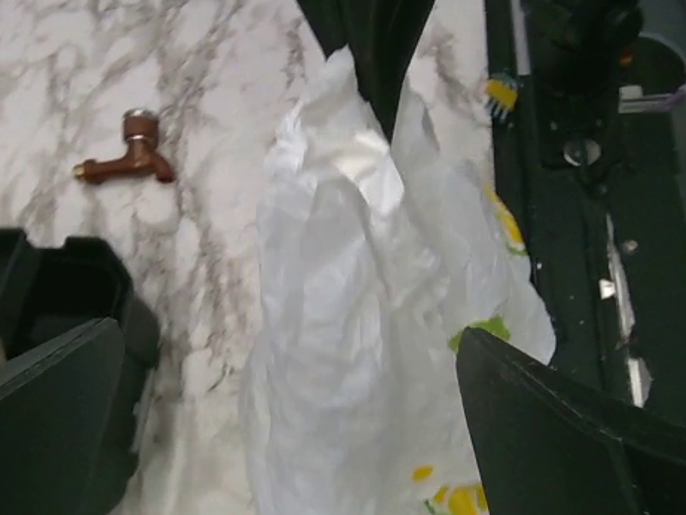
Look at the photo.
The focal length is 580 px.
1. Camera-to-spot at pixel x=621, y=299 range?
about 18.9in
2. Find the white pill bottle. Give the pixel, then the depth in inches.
I don't see the white pill bottle anywhere in the frame.
3. Can you see the plastic bag?
yes
4. The spot at pixel x=49, y=313 is how far from the camera?
about 19.6in
5. Calculate the distance from the spot at pixel x=183, y=109 to the small brown tap fitting at pixel x=133, y=154.
about 3.3in
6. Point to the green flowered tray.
I don't see any green flowered tray in this image.
